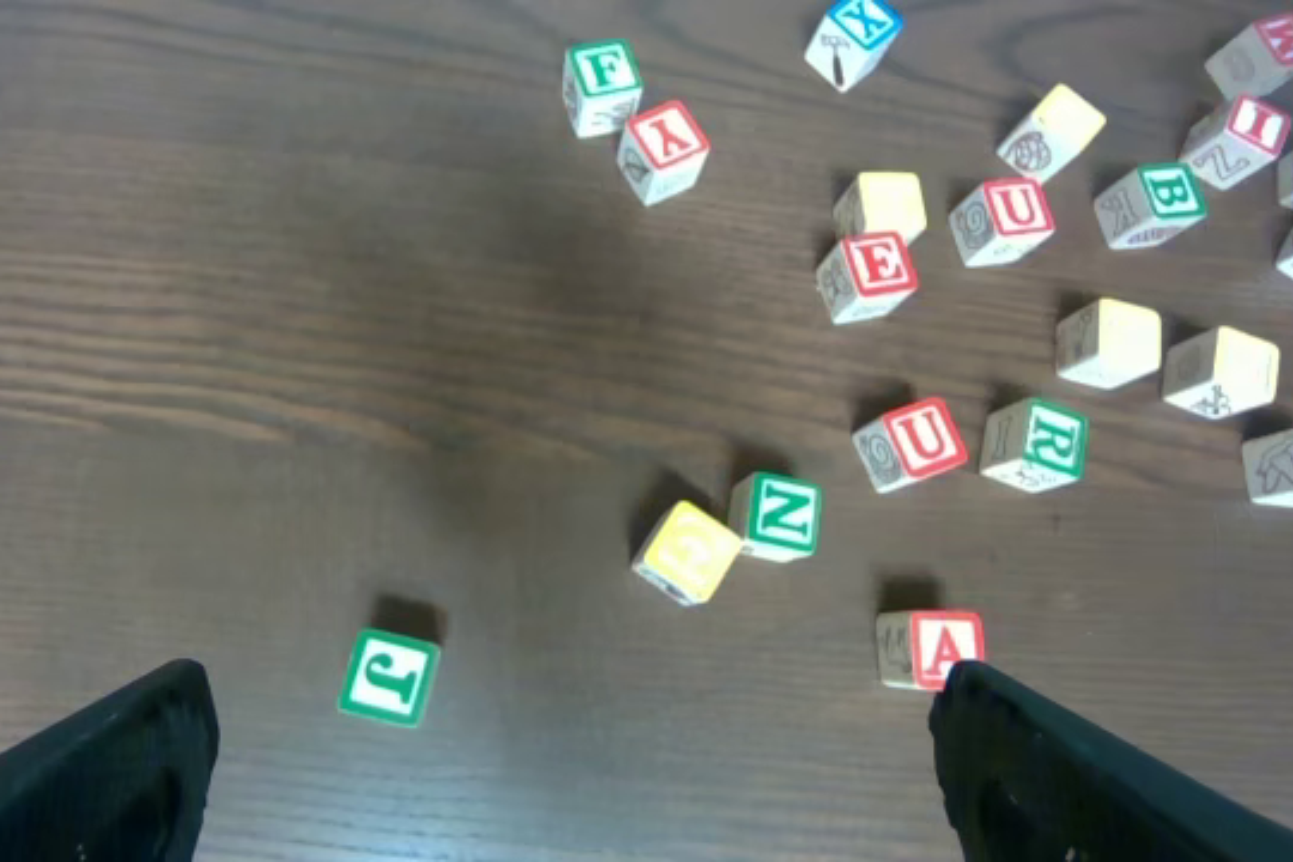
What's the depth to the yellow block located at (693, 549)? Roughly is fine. 0.31 m.
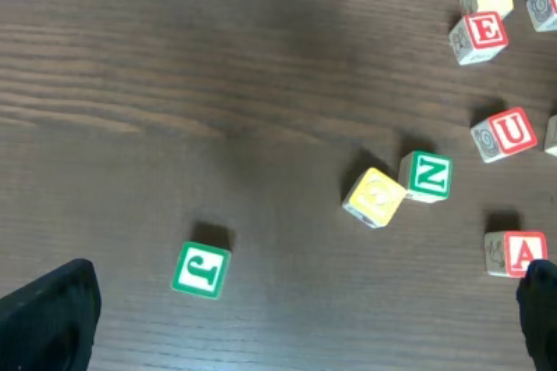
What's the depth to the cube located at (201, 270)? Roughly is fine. 0.28 m.
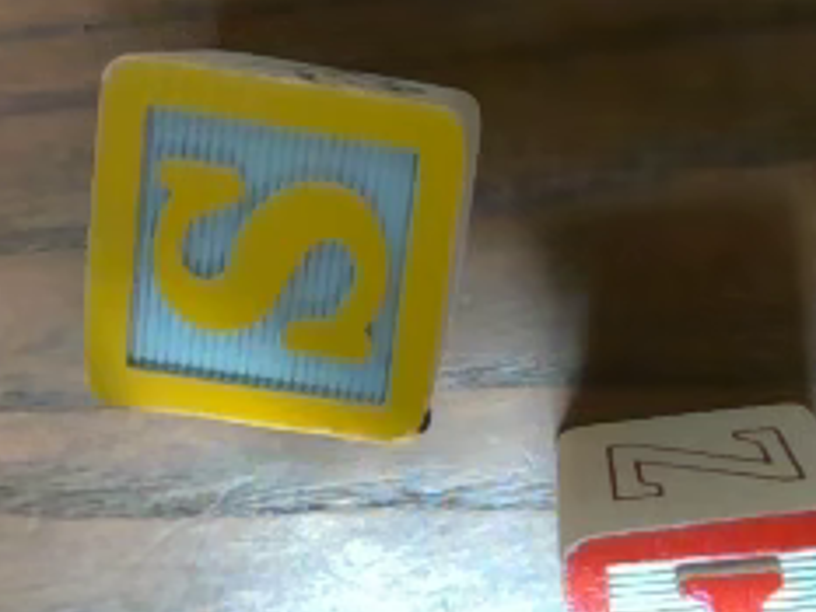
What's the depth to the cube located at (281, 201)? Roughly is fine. 0.09 m.
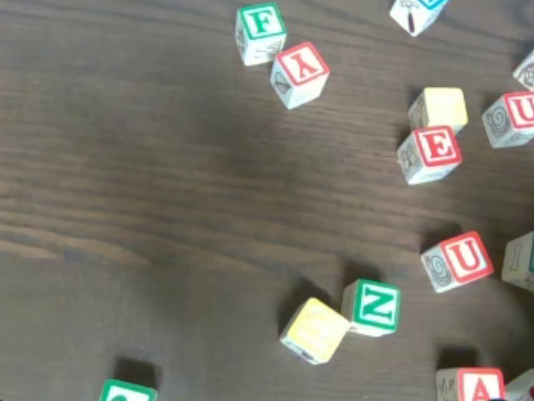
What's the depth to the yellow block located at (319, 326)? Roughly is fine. 0.31 m.
